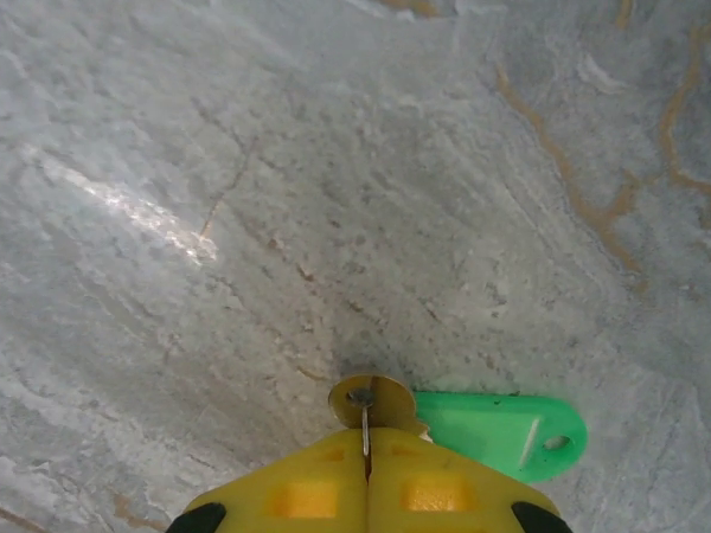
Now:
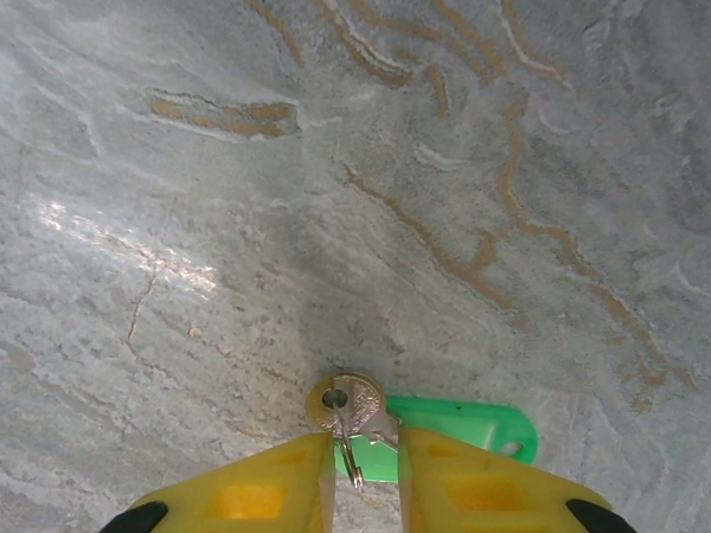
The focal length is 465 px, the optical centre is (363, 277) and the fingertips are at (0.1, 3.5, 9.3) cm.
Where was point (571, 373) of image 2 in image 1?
[676, 355]
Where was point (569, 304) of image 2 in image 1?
[696, 275]
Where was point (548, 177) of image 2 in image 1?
out of view
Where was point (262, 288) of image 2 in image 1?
[366, 203]
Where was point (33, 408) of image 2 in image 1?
[69, 309]
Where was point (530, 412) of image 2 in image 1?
[621, 393]
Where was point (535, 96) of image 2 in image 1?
out of view
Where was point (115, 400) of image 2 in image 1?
[166, 314]
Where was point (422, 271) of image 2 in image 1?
[549, 211]
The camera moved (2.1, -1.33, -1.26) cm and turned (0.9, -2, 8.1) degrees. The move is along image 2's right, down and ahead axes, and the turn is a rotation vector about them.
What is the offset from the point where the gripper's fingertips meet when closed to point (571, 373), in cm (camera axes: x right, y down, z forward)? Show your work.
In image 1: (676, 355)
Lens distortion: small
Without the rotation = (676, 355) rotated by (-0.9, 2, -8.1) degrees = (710, 317)
Shift in x = 710 − 571 = 139 px
Pixels from centre = 710 − 363 = 347 px
Depth = (focal length × move right − pixels from centre × move ahead) ÷ shift = (465 × 2.1 − 347 × (-1.26)) ÷ 139 = (976.5 − (-437.22)) ÷ 139 = 1413.72 ÷ 139 = 10.2 cm
Right of the camera = (x − centre x) × depth ÷ focal length = (571 − 363) × 10.2 ÷ 465 = 4.6 cm
Down from the camera = (y − centre y) × depth ÷ focal length = (373 − 277) × 10.2 ÷ 465 = 2.1 cm
Offset = (right, down, depth) − fingertips = (4.6, 2.1, 10.2) − (0.1, 3.5, 9.3) = (4.5, -1.4, 0.9) cm
Between the fingers? maybe
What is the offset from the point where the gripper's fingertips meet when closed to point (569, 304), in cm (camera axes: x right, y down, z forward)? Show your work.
In image 1: (696, 275)
Lens distortion: small
Without the rotation = (696, 275) rotated by (-0.9, 2, -8.1) degrees = (718, 233)
Shift in x = 718 − 569 = 149 px
Pixels from centre = 718 − 363 = 355 px
Depth = (focal length × move right − pixels from centre × move ahead) ÷ shift = (465 × 2.1 − 355 × (-1.26)) ÷ 149 = (976.5 − (-447.3)) ÷ 149 = 1423.8 ÷ 149 = 9.6 cm
Right of the camera = (x − centre x) × depth ÷ focal length = (569 − 363) × 9.6 ÷ 465 = 4.3 cm
Down from the camera = (y − centre y) × depth ÷ focal length = (304 − 277) × 9.6 ÷ 465 = 0.6 cm
Offset = (right, down, depth) − fingertips = (4.3, 0.6, 9.6) − (0.1, 3.5, 9.3) = (4.2, -2.9, 0.3) cm
Between the fingers? no
